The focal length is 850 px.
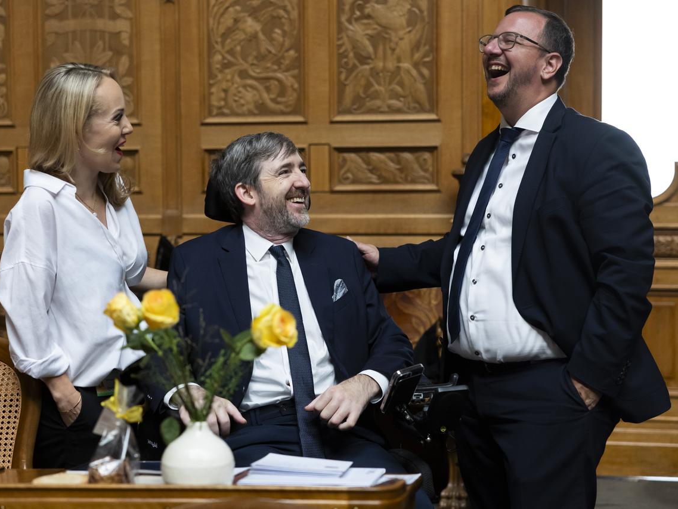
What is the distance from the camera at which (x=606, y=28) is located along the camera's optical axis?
4517 mm

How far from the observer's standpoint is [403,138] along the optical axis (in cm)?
426

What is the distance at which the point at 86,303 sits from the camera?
2.34 metres

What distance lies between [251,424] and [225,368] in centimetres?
77

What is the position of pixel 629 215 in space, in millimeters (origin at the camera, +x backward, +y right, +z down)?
(-2193, 748, -100)

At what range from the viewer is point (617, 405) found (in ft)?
7.52

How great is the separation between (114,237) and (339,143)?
203cm

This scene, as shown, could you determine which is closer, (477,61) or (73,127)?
(73,127)

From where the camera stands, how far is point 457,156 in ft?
13.9

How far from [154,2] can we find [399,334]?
2.63m

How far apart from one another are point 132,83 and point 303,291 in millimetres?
2332

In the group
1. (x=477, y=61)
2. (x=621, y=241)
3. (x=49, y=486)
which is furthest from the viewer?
(x=477, y=61)

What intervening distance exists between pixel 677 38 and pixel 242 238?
294cm

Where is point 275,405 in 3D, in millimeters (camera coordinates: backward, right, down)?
(-2406, -181, 428)

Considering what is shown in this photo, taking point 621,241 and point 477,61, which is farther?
point 477,61

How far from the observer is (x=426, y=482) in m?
2.62

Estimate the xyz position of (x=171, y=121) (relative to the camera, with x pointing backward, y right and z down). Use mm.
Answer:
(-4433, -878, -697)

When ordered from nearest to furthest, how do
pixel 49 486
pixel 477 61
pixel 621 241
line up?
1. pixel 49 486
2. pixel 621 241
3. pixel 477 61

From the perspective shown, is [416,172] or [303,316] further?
[416,172]

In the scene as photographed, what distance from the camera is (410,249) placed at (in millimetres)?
2853

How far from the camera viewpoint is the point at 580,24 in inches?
177

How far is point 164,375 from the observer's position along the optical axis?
2.29 m

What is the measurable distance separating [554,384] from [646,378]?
10.1 inches
